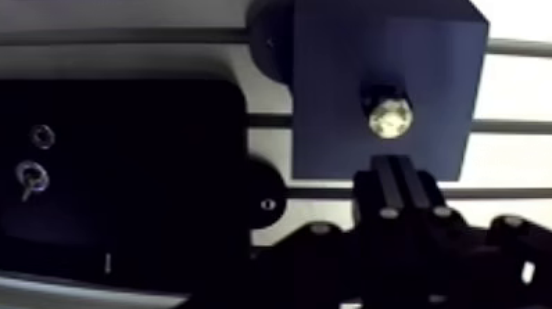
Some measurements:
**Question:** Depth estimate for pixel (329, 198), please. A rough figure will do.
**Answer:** 32 cm

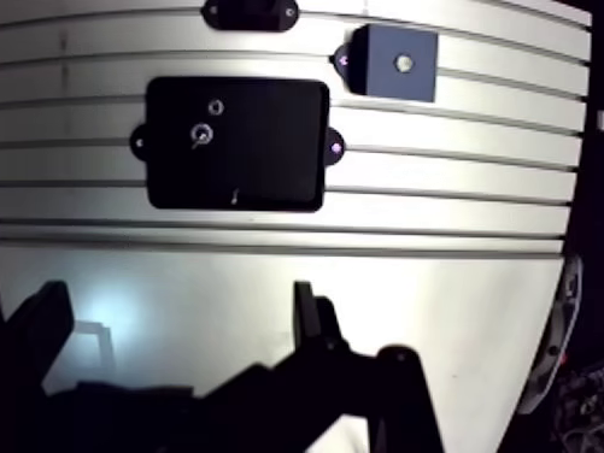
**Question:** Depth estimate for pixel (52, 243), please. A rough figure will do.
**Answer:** 52 cm

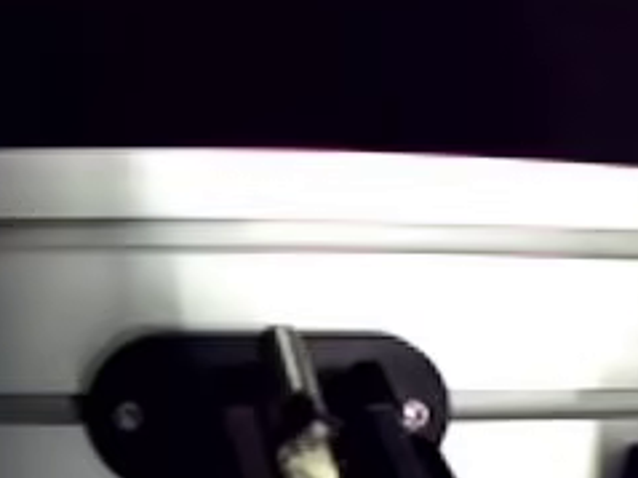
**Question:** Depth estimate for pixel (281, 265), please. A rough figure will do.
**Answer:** 29 cm

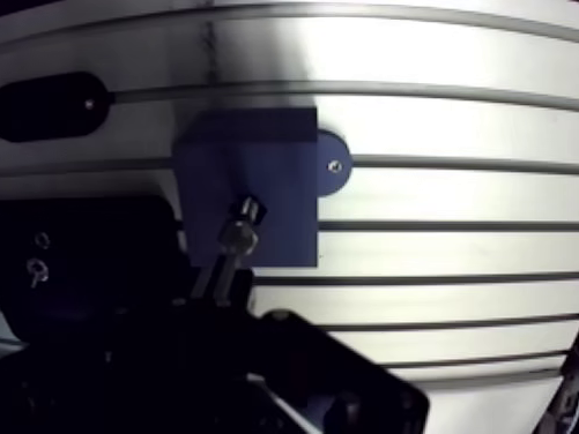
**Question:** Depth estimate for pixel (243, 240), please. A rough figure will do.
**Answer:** 20 cm

